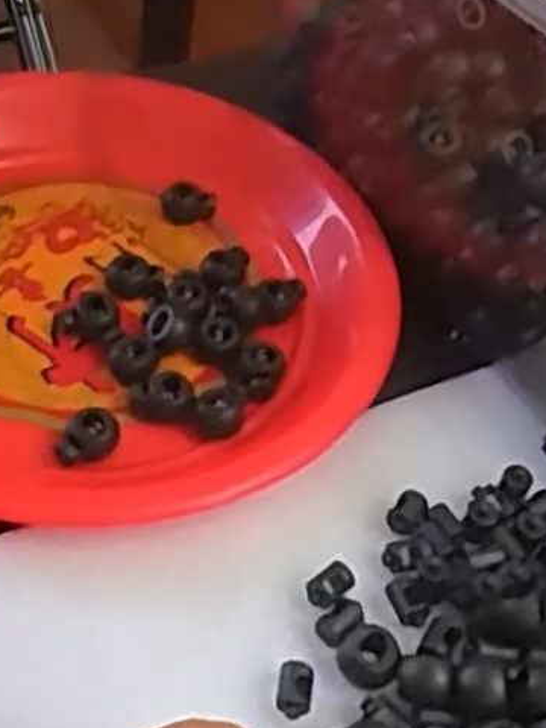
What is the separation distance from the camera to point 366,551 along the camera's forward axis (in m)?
0.342

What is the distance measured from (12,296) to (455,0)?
0.203m

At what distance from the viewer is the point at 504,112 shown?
0.405 m

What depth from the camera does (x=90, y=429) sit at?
35.6cm

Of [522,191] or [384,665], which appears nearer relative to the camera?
[384,665]

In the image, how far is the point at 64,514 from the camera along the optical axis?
1.067 feet

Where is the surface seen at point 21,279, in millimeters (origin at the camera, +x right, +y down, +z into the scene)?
(-96, -33, 409)

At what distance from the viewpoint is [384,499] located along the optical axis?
14.03 inches

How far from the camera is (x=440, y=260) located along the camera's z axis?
0.412 m

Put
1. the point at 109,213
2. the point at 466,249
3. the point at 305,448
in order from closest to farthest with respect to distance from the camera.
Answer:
the point at 305,448 → the point at 466,249 → the point at 109,213

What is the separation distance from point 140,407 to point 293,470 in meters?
0.061

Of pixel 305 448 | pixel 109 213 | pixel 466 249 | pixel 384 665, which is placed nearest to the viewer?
pixel 384 665

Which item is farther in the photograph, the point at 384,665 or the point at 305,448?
the point at 305,448

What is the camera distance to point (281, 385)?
15.29 inches

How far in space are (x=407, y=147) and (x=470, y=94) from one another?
30 millimetres

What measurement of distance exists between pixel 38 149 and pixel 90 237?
5.3 cm

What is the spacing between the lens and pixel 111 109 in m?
0.457

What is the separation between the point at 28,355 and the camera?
0.383 metres

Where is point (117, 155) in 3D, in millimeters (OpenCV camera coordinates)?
(-67, -90, 456)

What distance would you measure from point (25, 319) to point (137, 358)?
50mm

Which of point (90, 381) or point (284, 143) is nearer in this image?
point (90, 381)

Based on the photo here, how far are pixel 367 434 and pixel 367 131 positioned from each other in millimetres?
130

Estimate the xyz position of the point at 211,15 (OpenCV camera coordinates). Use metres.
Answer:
(-0.052, -0.295, 0.901)
